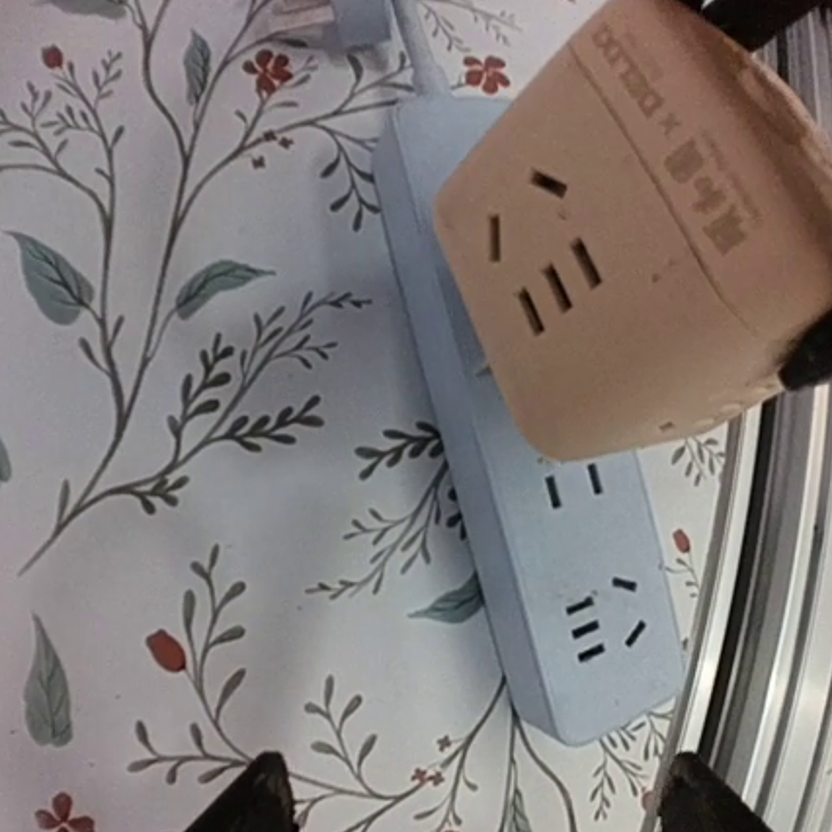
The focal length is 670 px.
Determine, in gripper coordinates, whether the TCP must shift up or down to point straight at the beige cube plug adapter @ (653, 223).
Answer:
Go up.
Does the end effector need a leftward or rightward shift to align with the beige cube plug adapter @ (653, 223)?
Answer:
I'd say right.
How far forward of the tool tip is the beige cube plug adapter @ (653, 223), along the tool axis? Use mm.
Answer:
About 22 mm, forward only.
